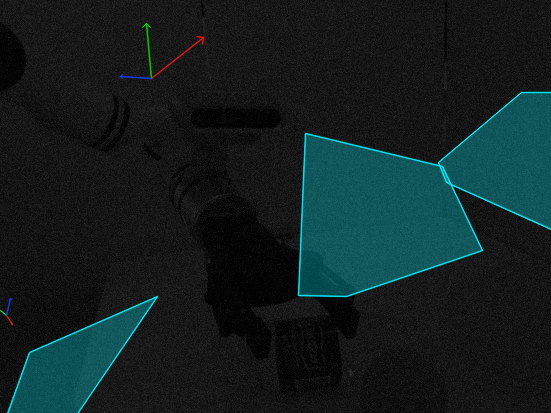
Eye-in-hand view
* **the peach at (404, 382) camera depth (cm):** 40.5
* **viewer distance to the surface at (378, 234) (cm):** 88.4
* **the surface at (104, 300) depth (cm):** 68.7
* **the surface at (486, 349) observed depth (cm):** 50.7
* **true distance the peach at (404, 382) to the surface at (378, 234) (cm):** 49.2
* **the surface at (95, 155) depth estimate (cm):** 80.4
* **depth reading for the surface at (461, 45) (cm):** 84.0
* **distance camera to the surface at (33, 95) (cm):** 47.0
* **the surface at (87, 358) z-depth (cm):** 54.5
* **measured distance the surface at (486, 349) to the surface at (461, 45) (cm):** 52.6
